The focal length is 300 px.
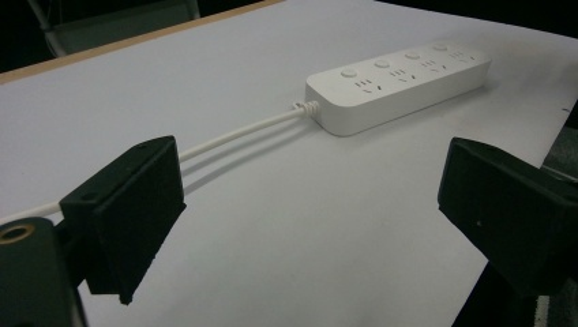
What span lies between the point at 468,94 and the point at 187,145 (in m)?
0.296

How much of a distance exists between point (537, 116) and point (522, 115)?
0.013 m

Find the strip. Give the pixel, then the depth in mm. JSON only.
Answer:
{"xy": [398, 85], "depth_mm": 273}

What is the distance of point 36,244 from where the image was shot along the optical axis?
0.170 ft

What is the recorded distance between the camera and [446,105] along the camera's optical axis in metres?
0.302

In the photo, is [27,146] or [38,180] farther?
[27,146]

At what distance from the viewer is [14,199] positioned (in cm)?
22.6

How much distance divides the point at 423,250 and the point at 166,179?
0.162 metres

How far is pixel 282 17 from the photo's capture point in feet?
1.771

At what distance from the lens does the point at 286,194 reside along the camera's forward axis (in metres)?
0.220

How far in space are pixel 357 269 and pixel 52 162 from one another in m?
0.268

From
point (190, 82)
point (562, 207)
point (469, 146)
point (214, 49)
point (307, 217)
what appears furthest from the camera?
point (214, 49)

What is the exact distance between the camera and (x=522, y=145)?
9.92 inches

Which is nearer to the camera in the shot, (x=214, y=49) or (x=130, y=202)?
(x=130, y=202)

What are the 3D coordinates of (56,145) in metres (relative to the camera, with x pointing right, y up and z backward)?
(-0.219, 0.018, -0.276)

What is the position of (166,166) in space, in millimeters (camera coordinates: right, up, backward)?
(-33, -1, -79)

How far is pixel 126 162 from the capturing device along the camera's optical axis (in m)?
0.072

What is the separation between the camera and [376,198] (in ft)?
0.701
